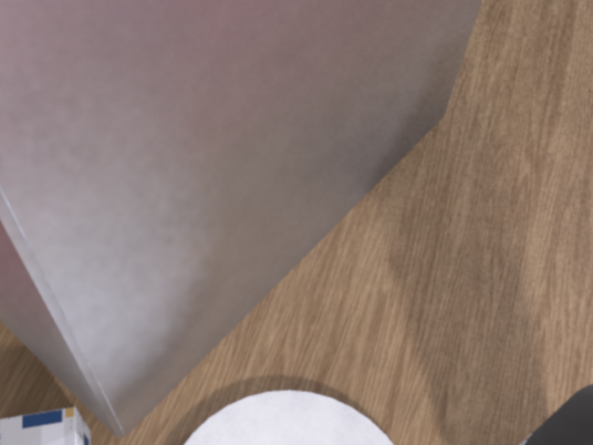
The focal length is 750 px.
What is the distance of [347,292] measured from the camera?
77.6 centimetres

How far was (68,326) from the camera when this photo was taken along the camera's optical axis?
481 mm

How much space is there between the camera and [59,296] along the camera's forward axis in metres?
0.443

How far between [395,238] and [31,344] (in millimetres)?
385

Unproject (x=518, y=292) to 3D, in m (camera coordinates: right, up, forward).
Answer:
(0.228, -0.072, 0.785)

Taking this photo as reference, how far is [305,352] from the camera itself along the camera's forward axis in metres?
0.739

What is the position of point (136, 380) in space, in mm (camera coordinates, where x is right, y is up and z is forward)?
(-133, -131, 624)

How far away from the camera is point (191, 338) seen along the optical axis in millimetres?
669

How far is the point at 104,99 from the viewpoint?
1.194 feet

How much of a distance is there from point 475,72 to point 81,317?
64.1 cm

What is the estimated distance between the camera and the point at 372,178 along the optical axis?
820 mm

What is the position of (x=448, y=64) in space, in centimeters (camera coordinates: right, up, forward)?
(16.0, 16.6, 79.2)

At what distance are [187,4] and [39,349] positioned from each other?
396 millimetres

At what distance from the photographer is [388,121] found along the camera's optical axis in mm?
745

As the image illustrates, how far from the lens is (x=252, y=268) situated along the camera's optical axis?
2.252ft
